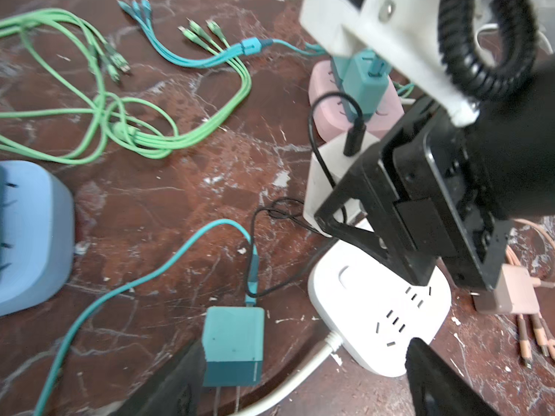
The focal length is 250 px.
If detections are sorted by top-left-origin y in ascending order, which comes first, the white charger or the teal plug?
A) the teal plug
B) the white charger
B
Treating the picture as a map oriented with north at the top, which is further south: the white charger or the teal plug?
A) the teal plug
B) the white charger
A
